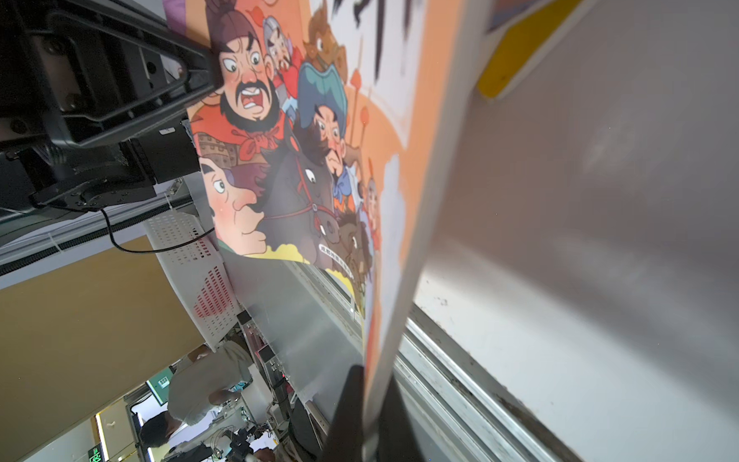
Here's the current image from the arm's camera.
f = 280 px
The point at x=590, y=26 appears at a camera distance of 6.3 cm.
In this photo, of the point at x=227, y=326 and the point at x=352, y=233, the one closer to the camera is the point at x=352, y=233.
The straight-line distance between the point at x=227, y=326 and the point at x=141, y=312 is 35.9 cm.
